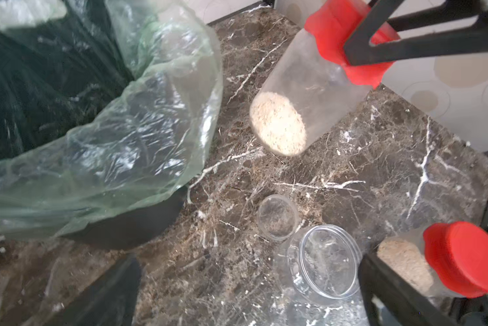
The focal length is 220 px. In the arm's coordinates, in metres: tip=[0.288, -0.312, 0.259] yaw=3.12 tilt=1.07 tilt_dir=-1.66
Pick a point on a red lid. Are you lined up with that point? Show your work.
Red lid: pixel (464, 254)
Where the gripper would land if it went straight down: (226, 288)
Gap right in the image ≈ 0.244 m
Gap up in the image ≈ 0.024 m
Image right, in the arm's axes = (cos(yaw), sin(yaw)) = (cos(3.12), sin(3.12)) = (-1.000, 0.022)
Image up, in the arm's axes = (-sin(yaw), cos(yaw)) = (-0.022, -1.000)
Move = gap right × image right + gap up × image up = 0.244 × (-1.000, 0.022) + 0.024 × (-0.022, -1.000) = (-0.245, -0.019) m
Target = tip + move = (0.288, -0.312) + (-0.245, -0.019) = (0.043, -0.331) m
Length of the move = √((-0.245)² + (-0.019)²) = 0.246 m
Lined up (within 0.02 m)? 0.246 ≥ 0.02, so no
